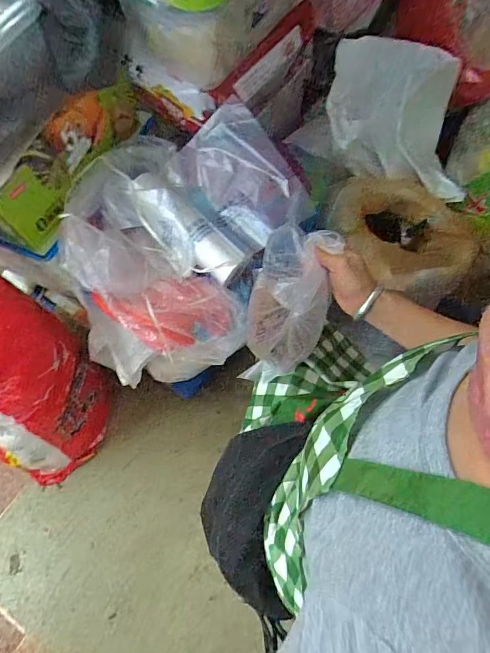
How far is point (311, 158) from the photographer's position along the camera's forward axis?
829 millimetres

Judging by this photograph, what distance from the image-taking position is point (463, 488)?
0.194m

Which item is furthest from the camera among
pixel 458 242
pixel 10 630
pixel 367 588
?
pixel 10 630

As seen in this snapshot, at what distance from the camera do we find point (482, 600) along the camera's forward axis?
6.41 inches

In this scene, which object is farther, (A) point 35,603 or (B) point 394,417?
(A) point 35,603

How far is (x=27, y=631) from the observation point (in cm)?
101.3

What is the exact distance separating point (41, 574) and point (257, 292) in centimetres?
95.2

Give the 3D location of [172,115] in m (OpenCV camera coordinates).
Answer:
(-0.142, -0.413, 0.819)

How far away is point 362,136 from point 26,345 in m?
0.779

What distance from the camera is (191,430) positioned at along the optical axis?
1162mm

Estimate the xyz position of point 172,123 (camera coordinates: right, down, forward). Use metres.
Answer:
(-0.145, -0.407, 0.839)

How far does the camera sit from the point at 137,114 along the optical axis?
0.819 meters

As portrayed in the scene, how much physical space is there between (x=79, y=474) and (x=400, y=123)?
1164mm

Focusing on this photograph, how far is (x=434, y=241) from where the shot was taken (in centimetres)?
85.1

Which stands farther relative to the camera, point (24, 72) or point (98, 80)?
point (98, 80)

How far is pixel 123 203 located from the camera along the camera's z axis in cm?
78.4

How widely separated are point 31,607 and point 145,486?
14.69 inches

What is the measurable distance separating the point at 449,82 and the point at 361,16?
0.814 ft

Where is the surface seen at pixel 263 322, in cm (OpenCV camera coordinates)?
(2.7, -0.6, 63.1)

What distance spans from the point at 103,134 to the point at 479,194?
765 mm

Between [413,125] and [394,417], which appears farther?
[413,125]

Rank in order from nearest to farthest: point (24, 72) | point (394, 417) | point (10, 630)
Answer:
point (394, 417) → point (24, 72) → point (10, 630)

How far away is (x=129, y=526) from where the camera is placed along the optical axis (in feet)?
3.666
